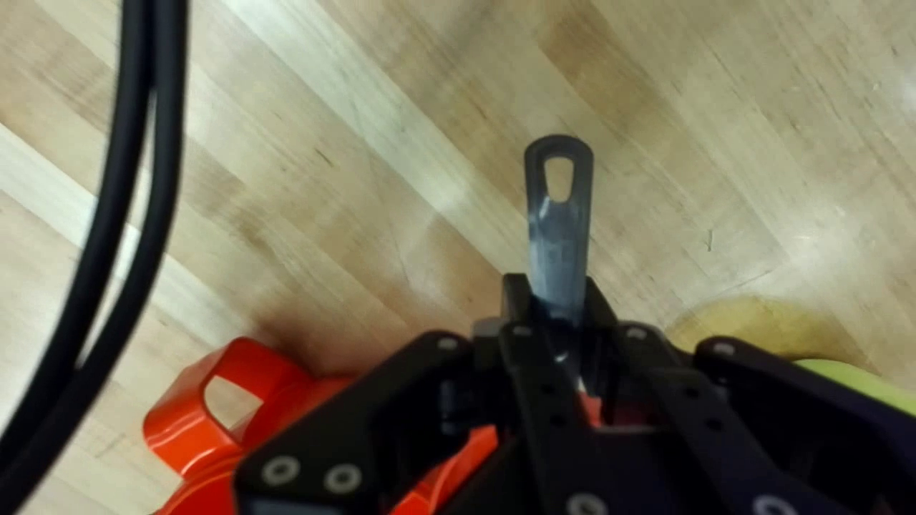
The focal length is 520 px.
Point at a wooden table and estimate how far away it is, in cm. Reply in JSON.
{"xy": [344, 235], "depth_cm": 24.4}
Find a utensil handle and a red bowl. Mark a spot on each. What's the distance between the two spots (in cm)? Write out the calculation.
Utensil handle: at (560, 232), depth ≈ 14.5 cm
Red bowl: at (283, 403), depth ≈ 24.7 cm
Difference in the image plane ≈ 13.4 cm
Depth difference = 24.7 − 14.5 = 10.2 cm
Distance = √(difference in the image plane² + depth difference²) = √(13.4² + 10.2²) = 16.8 cm
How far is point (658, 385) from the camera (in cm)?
10.0
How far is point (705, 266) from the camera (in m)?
0.255
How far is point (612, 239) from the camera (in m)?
0.248
